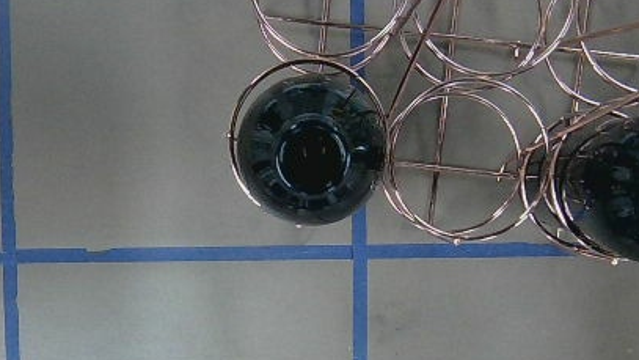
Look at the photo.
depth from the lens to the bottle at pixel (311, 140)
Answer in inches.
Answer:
From the viewpoint of this photo, the bottle at pixel (311, 140) is 9.6 inches away.
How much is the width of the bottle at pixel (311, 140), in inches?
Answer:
The true width of the bottle at pixel (311, 140) is 2.7 inches.
